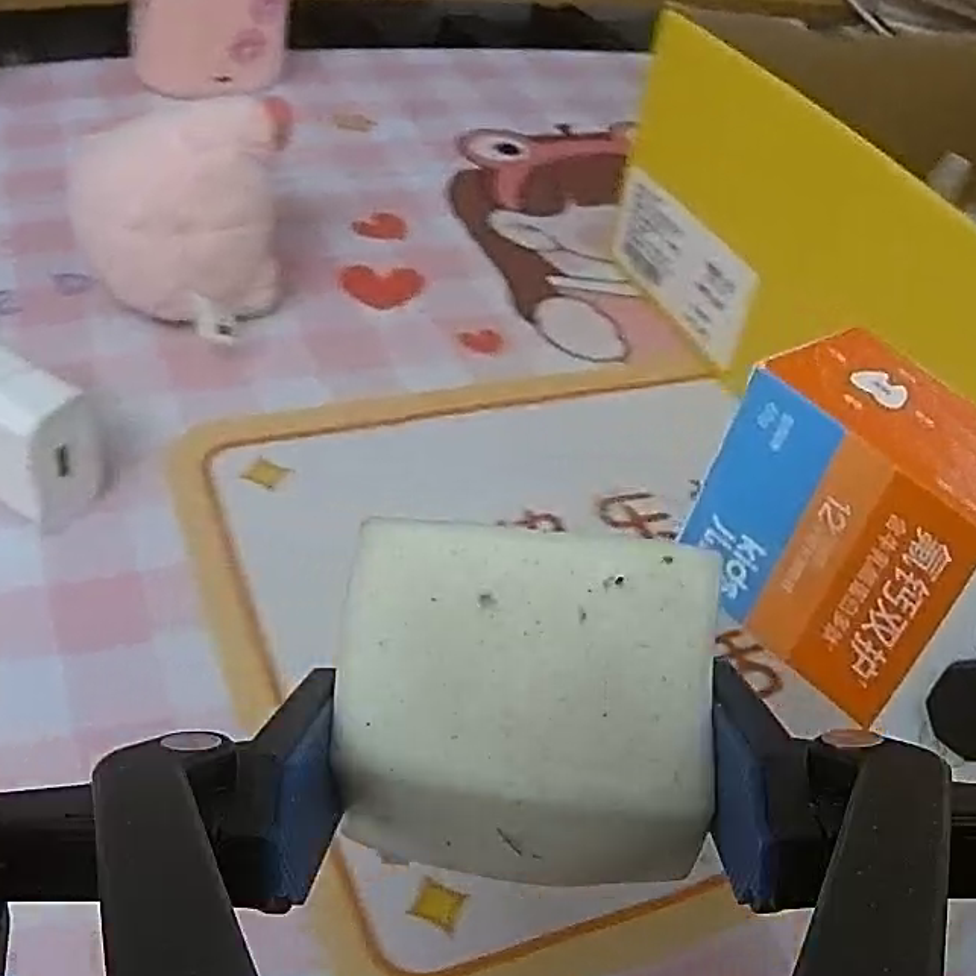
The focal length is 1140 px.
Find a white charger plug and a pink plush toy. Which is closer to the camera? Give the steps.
White charger plug: at (12, 422), depth ≈ 29.3 cm
Pink plush toy: at (176, 225), depth ≈ 37.4 cm
Depths: 29.3 < 37.4
Closer: white charger plug
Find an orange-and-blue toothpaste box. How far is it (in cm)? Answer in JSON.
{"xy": [891, 538], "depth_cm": 19.8}
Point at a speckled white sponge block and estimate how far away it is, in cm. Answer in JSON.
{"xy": [522, 702], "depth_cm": 13.4}
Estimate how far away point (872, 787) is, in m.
0.091
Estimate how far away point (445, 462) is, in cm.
37.9
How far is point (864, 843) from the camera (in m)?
0.082
